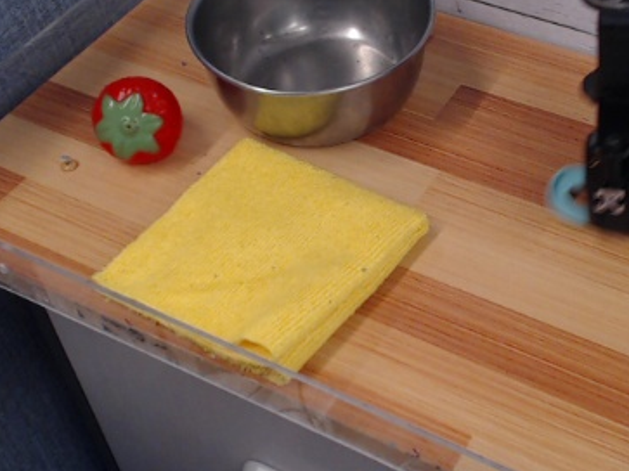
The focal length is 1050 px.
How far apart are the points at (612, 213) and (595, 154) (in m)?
0.036
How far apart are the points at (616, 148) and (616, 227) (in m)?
0.068
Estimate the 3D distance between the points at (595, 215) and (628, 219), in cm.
1.5
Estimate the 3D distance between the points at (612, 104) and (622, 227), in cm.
6.0
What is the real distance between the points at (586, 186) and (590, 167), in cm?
1.0
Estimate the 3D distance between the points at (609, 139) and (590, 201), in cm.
4.7
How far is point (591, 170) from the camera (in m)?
0.424
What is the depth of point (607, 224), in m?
0.448
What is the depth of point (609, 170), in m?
0.398
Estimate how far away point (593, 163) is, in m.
0.422
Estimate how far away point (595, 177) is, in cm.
42.6
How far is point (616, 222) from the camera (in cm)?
44.7
